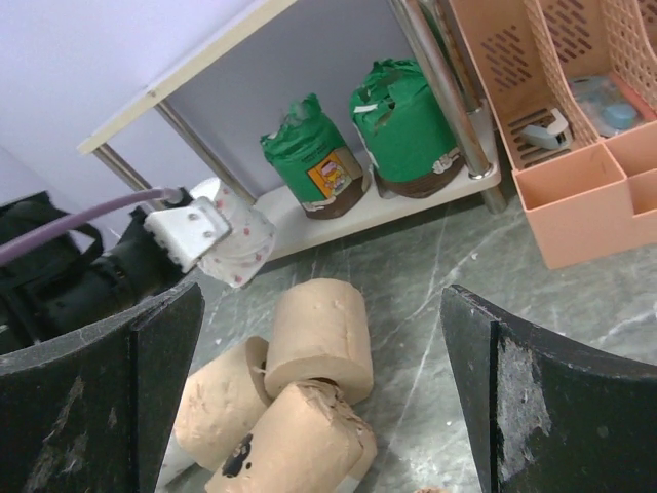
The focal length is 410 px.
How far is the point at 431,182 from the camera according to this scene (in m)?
0.50

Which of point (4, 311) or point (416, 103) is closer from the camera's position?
point (4, 311)

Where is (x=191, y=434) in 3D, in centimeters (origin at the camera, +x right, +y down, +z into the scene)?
(-15.5, 20.5, 42.8)

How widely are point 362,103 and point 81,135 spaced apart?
61.9 cm

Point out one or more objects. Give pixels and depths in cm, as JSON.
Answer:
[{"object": "silver shelf legs", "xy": [436, 72], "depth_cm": 40.8}]

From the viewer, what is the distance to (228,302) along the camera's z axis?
2.453ft

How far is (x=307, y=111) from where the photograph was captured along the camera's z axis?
1.711ft

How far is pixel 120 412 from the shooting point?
0.310 ft

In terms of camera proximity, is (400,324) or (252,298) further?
(252,298)

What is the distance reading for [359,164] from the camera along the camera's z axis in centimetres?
60.9

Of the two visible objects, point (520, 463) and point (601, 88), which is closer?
point (520, 463)

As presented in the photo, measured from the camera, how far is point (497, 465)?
9.7 cm

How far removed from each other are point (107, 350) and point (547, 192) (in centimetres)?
43.3

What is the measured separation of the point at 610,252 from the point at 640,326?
0.277 ft

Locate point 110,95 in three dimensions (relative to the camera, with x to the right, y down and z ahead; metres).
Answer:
(-0.412, -0.271, 0.729)

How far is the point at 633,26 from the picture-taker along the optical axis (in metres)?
0.45

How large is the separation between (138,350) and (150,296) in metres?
0.32

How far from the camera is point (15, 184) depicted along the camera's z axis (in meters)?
0.83
